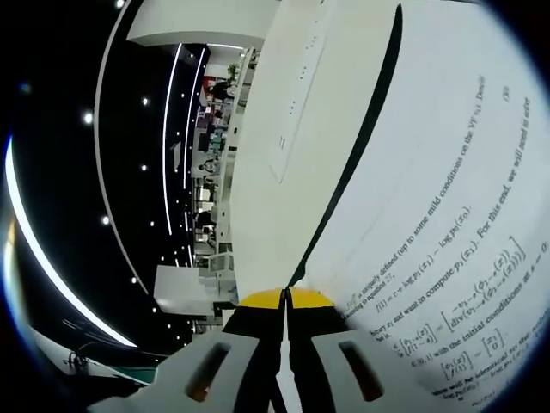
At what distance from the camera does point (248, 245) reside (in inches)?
15.95

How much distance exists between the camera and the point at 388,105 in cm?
6.7

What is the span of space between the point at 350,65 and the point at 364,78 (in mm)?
26

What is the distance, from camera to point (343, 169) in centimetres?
10.9

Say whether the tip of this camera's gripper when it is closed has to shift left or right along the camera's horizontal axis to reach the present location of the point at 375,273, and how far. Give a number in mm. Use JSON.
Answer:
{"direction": "right", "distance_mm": 38}

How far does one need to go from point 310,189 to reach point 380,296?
10.7 cm

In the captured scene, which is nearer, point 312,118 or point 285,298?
point 285,298

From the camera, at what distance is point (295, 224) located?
18.0 cm

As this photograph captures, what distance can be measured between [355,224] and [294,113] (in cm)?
16.6

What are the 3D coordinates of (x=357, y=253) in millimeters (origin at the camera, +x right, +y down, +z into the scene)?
(38, 21, 83)

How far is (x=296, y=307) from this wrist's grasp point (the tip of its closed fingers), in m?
0.039

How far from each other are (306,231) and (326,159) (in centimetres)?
6.3

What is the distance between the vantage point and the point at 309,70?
0.158 m

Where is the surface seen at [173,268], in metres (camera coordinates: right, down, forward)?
(-2.771, 1.485, 3.856)

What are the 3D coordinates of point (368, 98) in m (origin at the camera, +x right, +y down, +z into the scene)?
(0.051, -0.067, 0.084)

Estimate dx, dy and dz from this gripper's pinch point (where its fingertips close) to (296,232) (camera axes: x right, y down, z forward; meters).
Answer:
(0.010, -0.040, 0.049)

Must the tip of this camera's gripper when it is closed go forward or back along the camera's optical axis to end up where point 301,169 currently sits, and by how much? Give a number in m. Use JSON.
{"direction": "forward", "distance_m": 0.048}

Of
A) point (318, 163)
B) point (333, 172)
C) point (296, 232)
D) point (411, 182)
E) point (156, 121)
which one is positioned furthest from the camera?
point (156, 121)

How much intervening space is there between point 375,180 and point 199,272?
3.833m

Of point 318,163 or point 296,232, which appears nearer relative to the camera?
point 318,163

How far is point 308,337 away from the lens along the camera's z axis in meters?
0.065

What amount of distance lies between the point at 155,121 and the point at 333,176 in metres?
5.069

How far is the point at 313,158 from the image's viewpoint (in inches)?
5.95

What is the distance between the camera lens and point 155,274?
3642 millimetres

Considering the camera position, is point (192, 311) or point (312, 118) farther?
point (192, 311)

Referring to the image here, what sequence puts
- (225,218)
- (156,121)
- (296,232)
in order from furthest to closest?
1. (156,121)
2. (225,218)
3. (296,232)

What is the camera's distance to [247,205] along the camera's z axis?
0.438 metres
